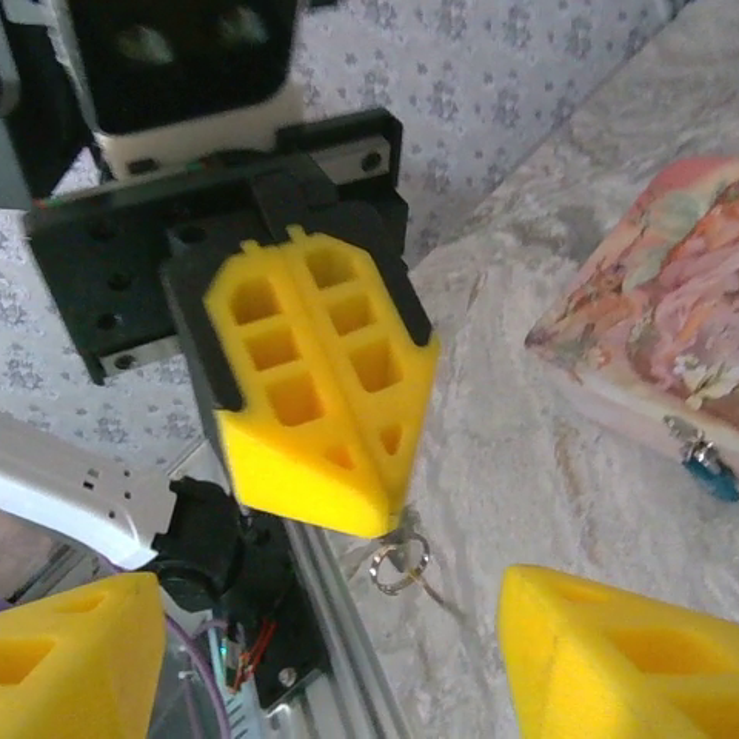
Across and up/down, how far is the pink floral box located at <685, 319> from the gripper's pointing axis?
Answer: The gripper should go 207 millimeters right and 47 millimeters down.
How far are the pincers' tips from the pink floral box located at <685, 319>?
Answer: It measures 328 millimeters.
